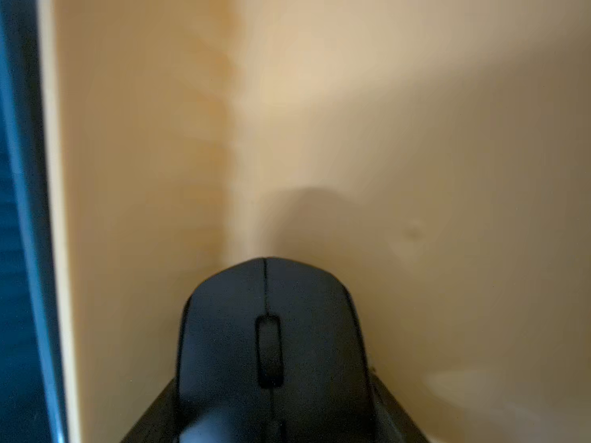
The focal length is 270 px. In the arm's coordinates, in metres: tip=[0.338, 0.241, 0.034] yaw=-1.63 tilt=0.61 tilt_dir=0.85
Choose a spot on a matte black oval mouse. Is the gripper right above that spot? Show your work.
Matte black oval mouse: pixel (269, 344)
Going straight down, the gripper lands at: (272, 391)
Error right in the image ≈ 0.009 m
Error up in the image ≈ 0.025 m
Image right, in the arm's axes = (cos(yaw), sin(yaw)) = (cos(-1.63), sin(-1.63)) = (-0.059, -0.998)
Image up, in the arm's axes = (-sin(yaw), cos(yaw)) = (0.998, -0.059)
Move = error right × image right + error up × image up = 0.009 × (-0.059, -0.998) + 0.025 × (0.998, -0.059) = (0.024, -0.010) m
Target = tip + move = (0.338, 0.241) + (0.024, -0.010) = (0.362, 0.231) m
Length of the move = √(0.024² + (-0.010)²) = 0.026 m
Lined up (within 0.02 m)? 0.026 ≥ 0.02, so no
